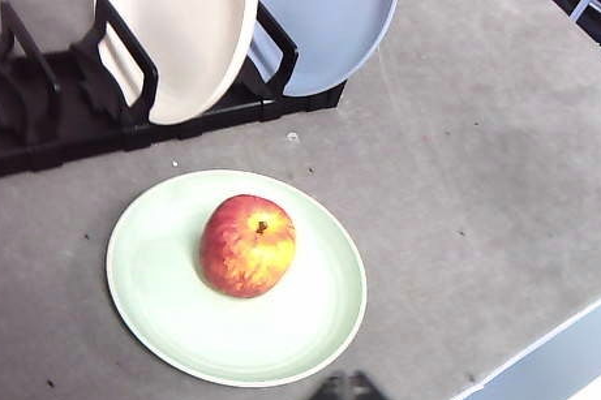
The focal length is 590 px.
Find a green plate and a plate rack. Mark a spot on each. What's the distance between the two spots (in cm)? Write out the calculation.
Green plate: at (167, 292), depth ~ 45.3 cm
Plate rack: at (39, 121), depth ~ 48.5 cm
Difference in the image plane ~ 17.8 cm
Depth difference = 48.5 - 45.3 = 3.2 cm
Total distance = sqrt(difference in the image plane**2 + depth difference**2) = sqrt(17.8**2 + 3.2**2) = 18.1 cm
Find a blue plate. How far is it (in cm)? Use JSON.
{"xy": [331, 12], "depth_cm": 58.5}
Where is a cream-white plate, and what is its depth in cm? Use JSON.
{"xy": [180, 25], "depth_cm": 51.4}
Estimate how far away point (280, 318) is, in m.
0.472
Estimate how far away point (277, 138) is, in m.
0.591
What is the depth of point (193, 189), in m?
0.498
